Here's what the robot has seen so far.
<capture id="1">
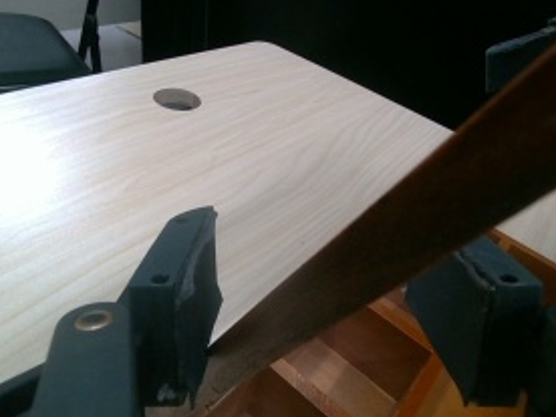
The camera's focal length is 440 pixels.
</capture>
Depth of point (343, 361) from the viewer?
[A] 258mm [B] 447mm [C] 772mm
A

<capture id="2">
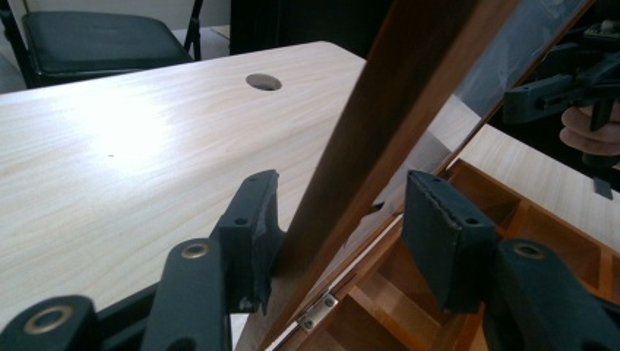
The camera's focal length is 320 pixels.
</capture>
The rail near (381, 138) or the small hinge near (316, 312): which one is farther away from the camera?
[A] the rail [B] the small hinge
B

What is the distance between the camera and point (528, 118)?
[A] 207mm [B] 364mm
A

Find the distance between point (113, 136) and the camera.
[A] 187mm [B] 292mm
B

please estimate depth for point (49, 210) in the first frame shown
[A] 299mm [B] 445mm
A

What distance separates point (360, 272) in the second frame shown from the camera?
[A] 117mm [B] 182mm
B

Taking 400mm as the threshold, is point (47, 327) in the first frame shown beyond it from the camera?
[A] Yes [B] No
B

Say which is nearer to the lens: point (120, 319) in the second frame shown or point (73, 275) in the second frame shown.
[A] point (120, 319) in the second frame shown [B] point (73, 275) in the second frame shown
A

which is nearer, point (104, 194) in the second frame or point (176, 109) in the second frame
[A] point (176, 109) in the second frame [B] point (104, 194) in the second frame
B

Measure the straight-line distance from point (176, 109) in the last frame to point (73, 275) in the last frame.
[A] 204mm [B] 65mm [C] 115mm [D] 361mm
A

